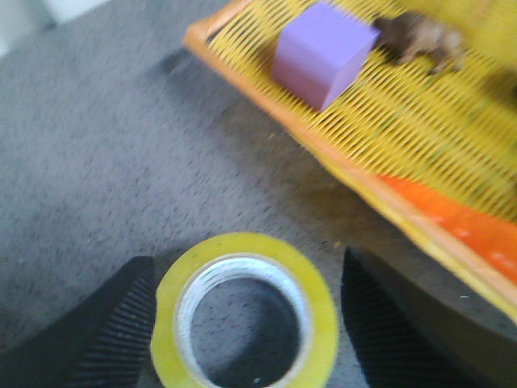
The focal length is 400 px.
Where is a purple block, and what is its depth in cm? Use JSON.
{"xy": [324, 48], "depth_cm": 32.5}
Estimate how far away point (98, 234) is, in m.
0.32
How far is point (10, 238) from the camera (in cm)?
31.9
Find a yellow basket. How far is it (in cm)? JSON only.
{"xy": [424, 145], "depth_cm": 34.9}
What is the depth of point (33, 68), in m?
0.41
